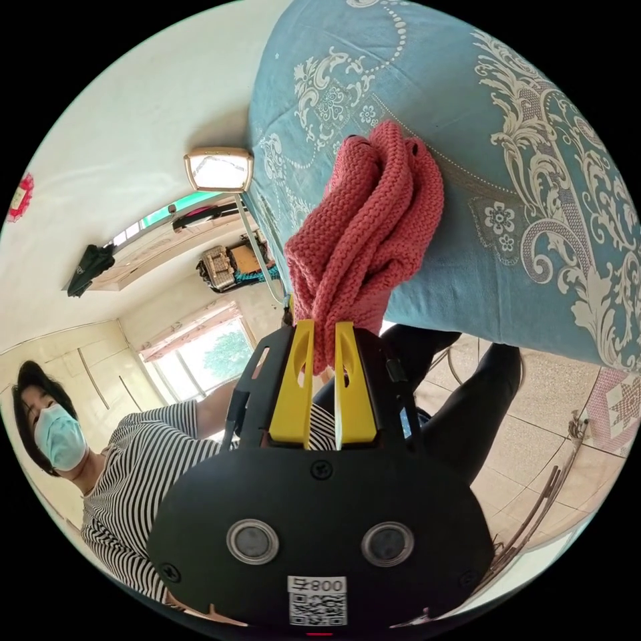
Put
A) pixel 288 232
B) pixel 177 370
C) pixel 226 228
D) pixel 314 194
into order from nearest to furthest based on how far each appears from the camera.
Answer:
pixel 314 194 → pixel 288 232 → pixel 226 228 → pixel 177 370

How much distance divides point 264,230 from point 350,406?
1.157m

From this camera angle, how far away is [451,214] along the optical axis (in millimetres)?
173

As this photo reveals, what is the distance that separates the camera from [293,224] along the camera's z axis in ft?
2.065

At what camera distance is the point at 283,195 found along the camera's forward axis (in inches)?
22.81

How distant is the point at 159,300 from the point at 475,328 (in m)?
3.948

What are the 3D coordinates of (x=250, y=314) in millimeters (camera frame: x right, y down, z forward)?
(-1266, -204, 3121)

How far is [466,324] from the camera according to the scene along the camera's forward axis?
0.728ft

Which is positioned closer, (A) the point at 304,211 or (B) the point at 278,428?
(B) the point at 278,428

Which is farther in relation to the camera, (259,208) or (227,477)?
(259,208)

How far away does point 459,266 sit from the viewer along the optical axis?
0.197m

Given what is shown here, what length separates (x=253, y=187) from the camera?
830 mm

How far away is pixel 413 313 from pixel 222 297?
326.1 centimetres

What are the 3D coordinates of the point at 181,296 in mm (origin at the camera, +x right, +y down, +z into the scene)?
(-2480, -507, 2695)

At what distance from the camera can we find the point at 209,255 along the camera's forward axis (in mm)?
2040

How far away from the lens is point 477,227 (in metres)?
0.153

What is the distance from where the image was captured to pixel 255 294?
3.083 meters

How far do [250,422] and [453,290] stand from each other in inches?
10.89

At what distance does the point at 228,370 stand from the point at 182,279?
193.7 centimetres

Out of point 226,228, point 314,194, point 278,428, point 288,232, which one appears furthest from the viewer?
point 226,228

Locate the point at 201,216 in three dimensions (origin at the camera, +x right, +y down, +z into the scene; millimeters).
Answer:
(-832, -744, 988)

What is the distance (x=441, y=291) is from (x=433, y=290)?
0.047ft

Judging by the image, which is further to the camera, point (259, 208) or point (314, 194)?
point (259, 208)
